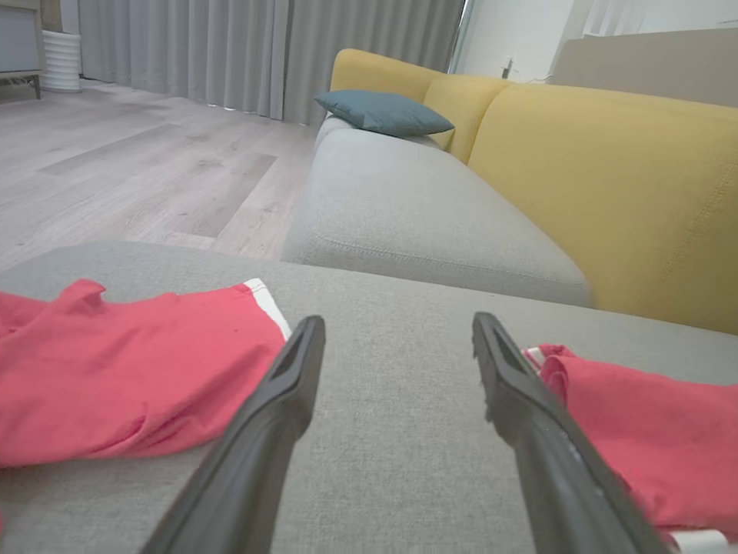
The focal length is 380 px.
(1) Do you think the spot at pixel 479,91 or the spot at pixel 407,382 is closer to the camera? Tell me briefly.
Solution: The spot at pixel 407,382 is in front.
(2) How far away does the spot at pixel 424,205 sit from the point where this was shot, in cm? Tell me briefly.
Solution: I'd say 73.3 cm.
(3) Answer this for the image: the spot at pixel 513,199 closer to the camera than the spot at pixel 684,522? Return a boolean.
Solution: false
